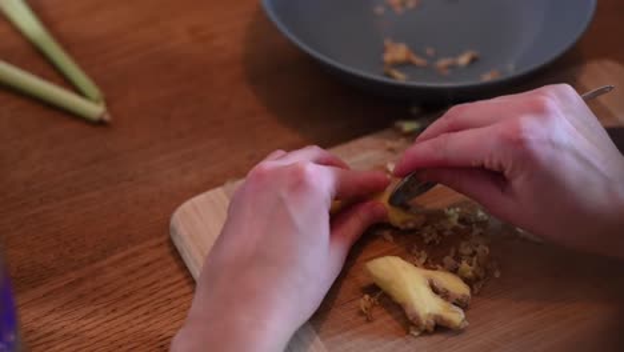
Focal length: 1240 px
how far away is the ginger root at column 422, row 292 from the camera in this shot approx. 30.0 in
Please tell me the depth of the metal spoon at column 423, row 187 as seen from the camera. approx. 32.5 in
How far from the camera would you say the spot at column 306, row 4 is? approx. 39.5 in
Between the metal spoon at column 423, row 187 and the ginger root at column 422, row 292, what's the distance? approx. 3.5 in
From the camera, how far is the spot at column 463, row 212? approx. 32.7 in
Estimate the camera's range to the spot at column 480, row 135. approx. 30.1 in
How far do you reckon the spot at column 480, row 135 is from the spot at column 306, row 4? approx. 11.3 in
